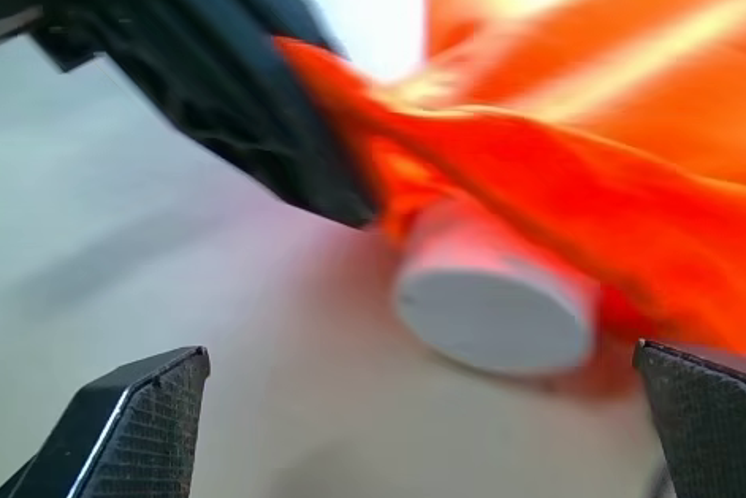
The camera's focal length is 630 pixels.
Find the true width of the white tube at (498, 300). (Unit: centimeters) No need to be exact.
The physical width of the white tube at (498, 300) comes out to 4 centimeters.

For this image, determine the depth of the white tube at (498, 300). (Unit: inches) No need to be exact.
The white tube at (498, 300) lies at roughly 4 inches from the camera.

